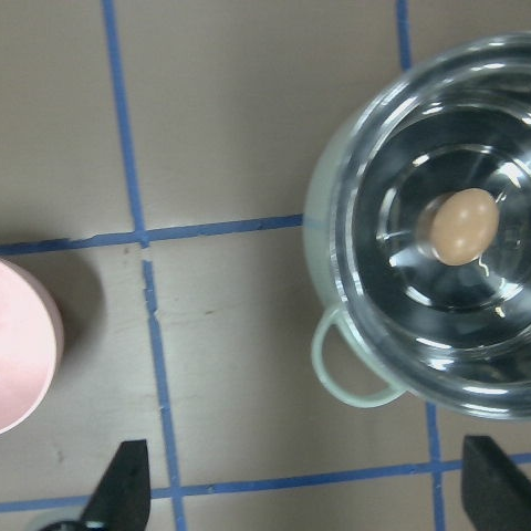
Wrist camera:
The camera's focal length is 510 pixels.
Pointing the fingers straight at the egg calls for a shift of 0.137 m right and 0.064 m up.
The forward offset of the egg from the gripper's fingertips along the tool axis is 0.225 m.
